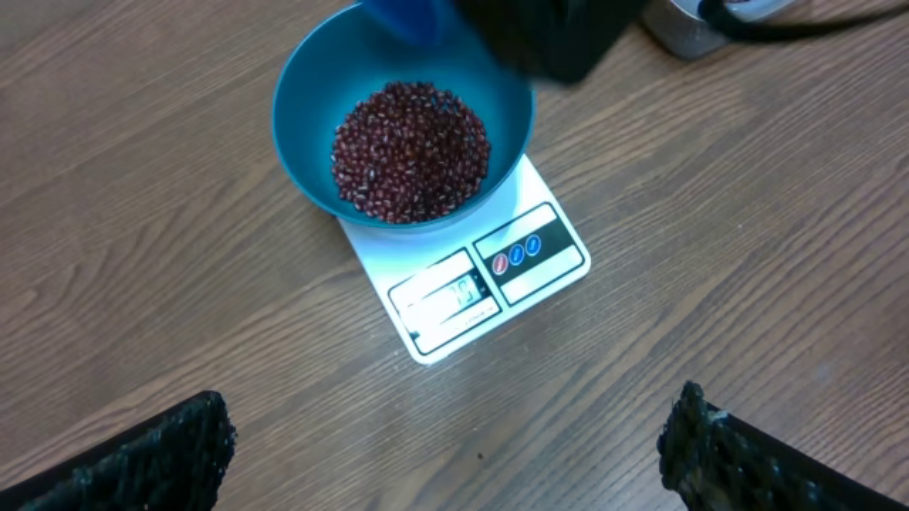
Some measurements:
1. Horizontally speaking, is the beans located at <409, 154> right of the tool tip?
nope
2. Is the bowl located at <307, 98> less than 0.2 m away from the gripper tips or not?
nope
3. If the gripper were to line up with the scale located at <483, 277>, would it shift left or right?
right
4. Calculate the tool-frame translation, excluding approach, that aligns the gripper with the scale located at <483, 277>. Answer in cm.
2.0 cm right; 9.2 cm down
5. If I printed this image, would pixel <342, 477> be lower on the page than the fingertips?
yep
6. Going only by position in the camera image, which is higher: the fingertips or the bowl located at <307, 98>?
the bowl located at <307, 98>
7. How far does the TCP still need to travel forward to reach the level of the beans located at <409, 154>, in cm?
26.2 cm
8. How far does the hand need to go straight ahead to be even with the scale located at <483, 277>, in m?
0.230 m
